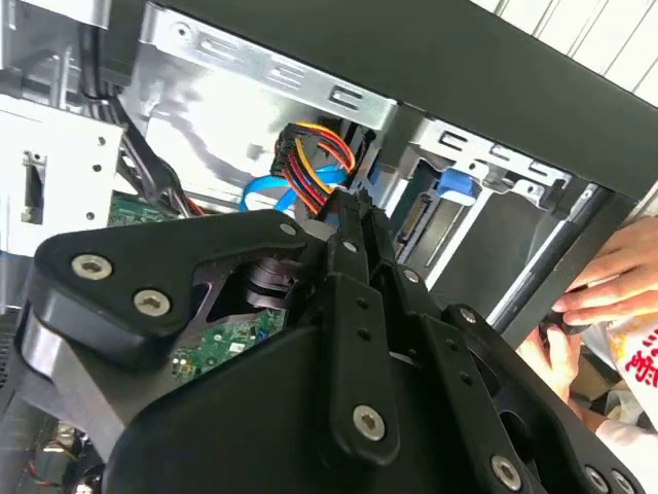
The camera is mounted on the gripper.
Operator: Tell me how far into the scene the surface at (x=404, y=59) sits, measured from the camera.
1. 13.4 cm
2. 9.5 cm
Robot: 1
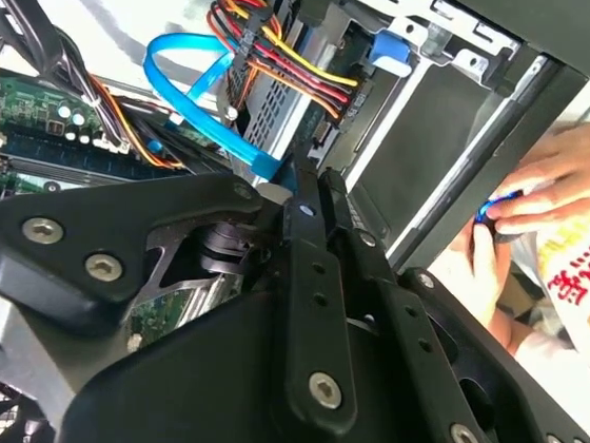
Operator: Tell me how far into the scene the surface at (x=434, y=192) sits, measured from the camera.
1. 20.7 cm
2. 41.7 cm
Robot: 1
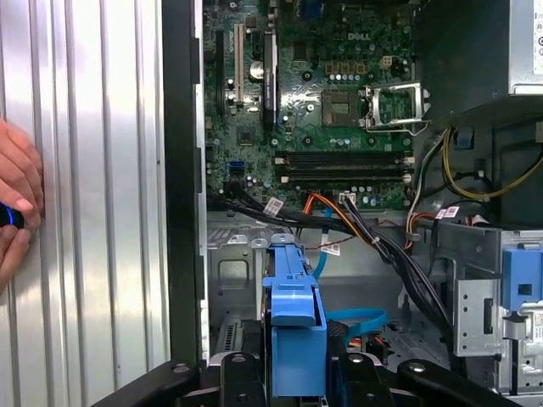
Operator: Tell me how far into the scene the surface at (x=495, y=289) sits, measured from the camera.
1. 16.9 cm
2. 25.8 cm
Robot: 2
